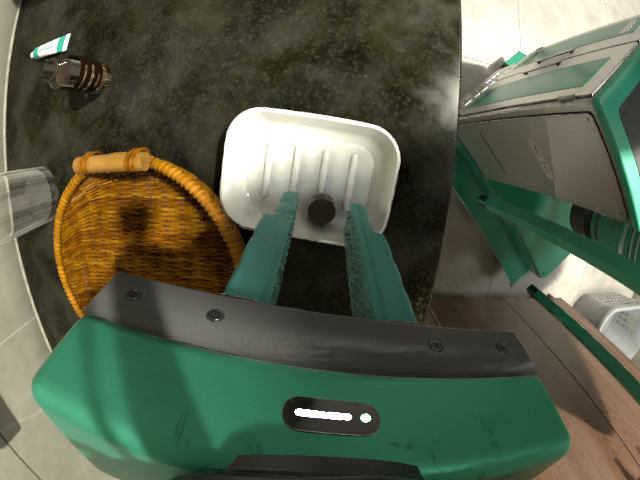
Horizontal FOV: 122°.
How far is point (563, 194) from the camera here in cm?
41.0

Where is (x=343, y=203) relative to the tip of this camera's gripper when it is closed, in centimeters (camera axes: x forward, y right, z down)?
(1.7, 1.6, -0.9)

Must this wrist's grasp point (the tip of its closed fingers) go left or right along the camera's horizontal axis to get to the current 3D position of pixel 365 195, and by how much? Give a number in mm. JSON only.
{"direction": "right", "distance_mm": 33}

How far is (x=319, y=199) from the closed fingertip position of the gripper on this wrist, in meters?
0.011

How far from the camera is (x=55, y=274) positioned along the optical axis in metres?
0.271

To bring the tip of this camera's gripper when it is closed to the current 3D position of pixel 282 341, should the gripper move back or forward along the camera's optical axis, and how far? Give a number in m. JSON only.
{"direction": "back", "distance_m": 0.140}

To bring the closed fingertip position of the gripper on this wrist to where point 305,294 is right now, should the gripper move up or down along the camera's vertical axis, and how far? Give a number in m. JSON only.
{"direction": "down", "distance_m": 0.066}

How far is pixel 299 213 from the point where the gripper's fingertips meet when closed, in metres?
0.029

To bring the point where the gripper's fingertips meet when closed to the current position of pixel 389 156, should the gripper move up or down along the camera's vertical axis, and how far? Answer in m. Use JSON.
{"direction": "up", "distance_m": 0.041}

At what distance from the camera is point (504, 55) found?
83.1 cm

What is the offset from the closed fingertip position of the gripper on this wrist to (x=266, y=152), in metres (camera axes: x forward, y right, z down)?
(0.007, -0.041, -0.046)

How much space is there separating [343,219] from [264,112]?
99 millimetres

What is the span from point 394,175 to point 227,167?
119 millimetres

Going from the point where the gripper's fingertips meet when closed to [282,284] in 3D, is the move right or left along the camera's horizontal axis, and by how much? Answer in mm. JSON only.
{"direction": "left", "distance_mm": 34}

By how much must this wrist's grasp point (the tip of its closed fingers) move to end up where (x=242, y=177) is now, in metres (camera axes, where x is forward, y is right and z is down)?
(0.015, -0.060, -0.029)

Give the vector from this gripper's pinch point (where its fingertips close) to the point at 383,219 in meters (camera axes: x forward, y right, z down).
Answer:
(0.005, 0.044, 0.004)

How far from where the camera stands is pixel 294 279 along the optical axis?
0.255 m

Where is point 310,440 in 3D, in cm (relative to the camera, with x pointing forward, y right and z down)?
(4.5, -0.2, 3.6)

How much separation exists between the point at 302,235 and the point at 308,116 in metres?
0.084

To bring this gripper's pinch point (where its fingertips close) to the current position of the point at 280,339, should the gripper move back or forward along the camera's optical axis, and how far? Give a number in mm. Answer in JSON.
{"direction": "back", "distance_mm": 139}
